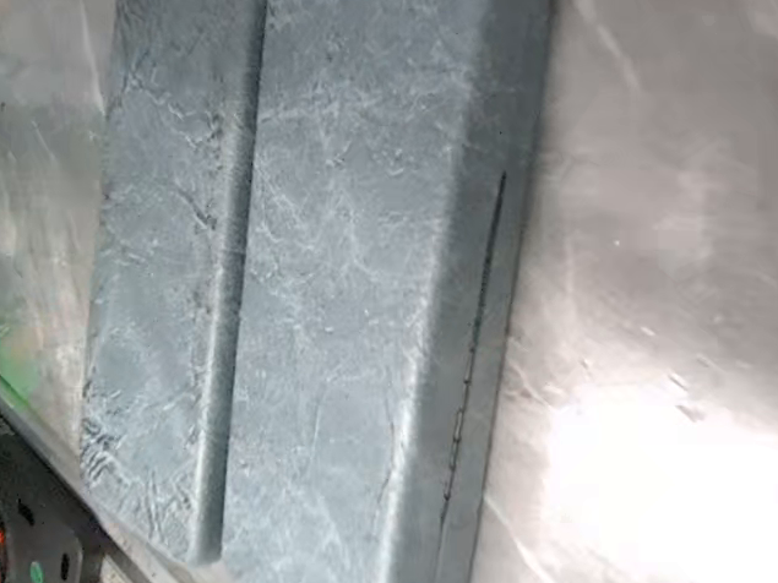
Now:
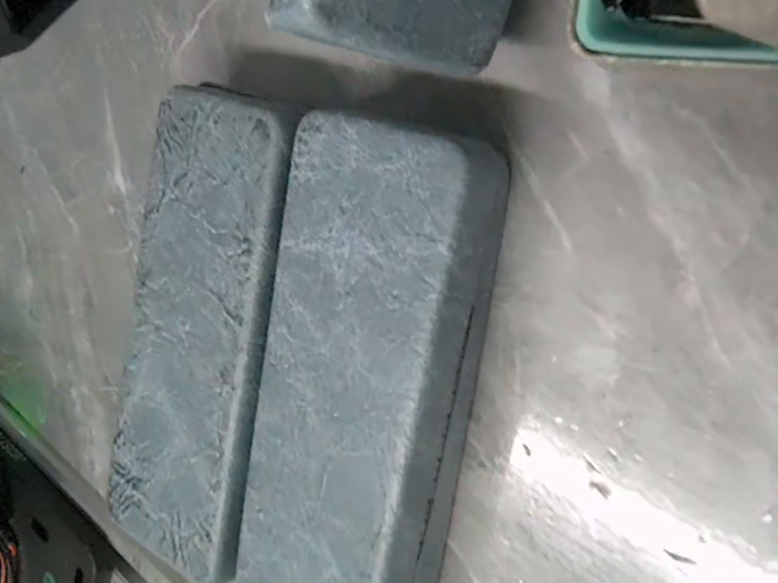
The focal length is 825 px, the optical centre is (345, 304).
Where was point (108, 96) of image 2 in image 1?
[81, 1]
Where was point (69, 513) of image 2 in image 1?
[57, 493]
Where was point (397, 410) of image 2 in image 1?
[405, 313]
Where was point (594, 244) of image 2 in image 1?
[672, 74]
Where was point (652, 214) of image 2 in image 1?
[755, 15]
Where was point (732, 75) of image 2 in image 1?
out of view
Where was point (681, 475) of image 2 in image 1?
out of view
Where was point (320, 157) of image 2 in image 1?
out of view
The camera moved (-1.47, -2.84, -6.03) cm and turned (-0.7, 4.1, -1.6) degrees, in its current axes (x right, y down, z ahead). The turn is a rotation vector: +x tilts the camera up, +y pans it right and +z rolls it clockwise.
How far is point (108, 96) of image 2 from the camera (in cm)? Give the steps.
Match in image 1: (81, 1)
Lens distortion: small, but non-square pixels can throw off triangulation
Depth by eye ≈ 36.6 cm
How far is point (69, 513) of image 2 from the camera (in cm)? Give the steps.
Match in image 1: (57, 493)
Lens distortion: small, but non-square pixels can throw off triangulation
Depth by eye ≈ 39.5 cm
